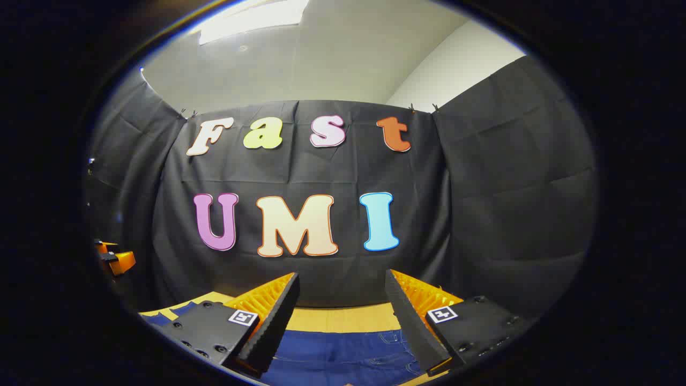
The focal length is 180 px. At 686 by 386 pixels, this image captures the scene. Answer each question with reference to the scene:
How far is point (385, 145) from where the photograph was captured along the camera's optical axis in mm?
870

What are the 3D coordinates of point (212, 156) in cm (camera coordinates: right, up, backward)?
(-71.2, 25.1, -70.1)

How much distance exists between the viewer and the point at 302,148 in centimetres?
79.3

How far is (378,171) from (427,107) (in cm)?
117.9

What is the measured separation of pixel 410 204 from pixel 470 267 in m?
0.55

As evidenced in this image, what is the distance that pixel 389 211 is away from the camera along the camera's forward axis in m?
0.76

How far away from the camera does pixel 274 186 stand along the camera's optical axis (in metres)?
0.71

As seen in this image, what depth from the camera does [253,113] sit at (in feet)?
2.72

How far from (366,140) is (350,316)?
980 millimetres

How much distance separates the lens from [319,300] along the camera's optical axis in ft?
2.08

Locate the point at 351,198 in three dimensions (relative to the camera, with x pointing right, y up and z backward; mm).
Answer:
(32, -5, -751)

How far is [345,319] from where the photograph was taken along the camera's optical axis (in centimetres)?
55.5

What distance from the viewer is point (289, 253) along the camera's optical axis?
63.8cm

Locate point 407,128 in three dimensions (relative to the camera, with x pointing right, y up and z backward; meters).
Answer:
(0.406, 0.494, -0.961)

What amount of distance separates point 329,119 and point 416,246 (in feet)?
2.92

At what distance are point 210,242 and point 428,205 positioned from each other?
1084mm

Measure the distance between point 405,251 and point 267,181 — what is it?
2.411ft

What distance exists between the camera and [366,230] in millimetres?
725

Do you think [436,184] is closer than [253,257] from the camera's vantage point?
No

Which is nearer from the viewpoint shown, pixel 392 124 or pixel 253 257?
pixel 253 257
